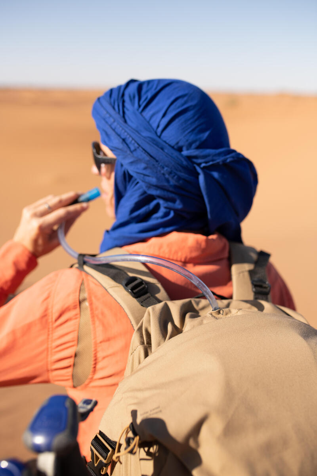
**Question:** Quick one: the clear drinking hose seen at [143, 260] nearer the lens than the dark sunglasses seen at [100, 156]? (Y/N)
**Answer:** Y

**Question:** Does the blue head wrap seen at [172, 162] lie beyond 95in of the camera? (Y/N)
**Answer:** N

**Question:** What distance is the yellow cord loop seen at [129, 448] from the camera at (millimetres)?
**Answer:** 784

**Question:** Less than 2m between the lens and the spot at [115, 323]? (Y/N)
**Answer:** Y

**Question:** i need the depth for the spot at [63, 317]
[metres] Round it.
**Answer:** 0.96

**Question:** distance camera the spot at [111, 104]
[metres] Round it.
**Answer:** 1.20

